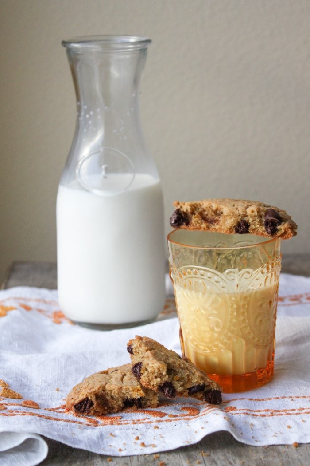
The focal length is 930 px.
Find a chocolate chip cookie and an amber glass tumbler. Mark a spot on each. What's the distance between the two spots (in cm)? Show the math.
Chocolate chip cookie: pixel (233, 217), depth ≈ 62.0 cm
Amber glass tumbler: pixel (227, 304), depth ≈ 63.5 cm
Gap across the image ≈ 5.9 cm
Depth gap = 63.5 - 62.0 = 1.5 cm
Distance = √(gap across the image² + depth gap²) = √(5.9² + 1.5²) = 6.1 cm
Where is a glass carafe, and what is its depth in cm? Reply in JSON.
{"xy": [110, 194], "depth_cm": 78.4}
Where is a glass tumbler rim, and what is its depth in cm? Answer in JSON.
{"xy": [219, 248], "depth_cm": 61.9}
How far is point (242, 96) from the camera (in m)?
1.07
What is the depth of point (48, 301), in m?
0.88
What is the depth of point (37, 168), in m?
1.08
